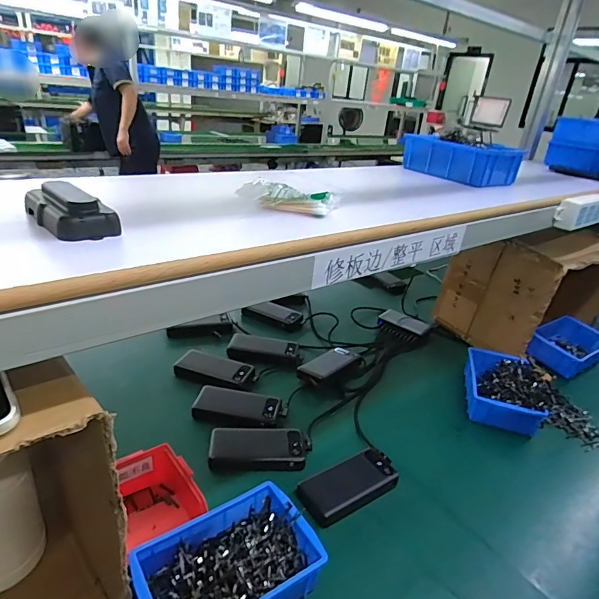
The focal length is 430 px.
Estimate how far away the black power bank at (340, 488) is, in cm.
67.9
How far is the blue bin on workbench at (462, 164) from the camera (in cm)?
86.8
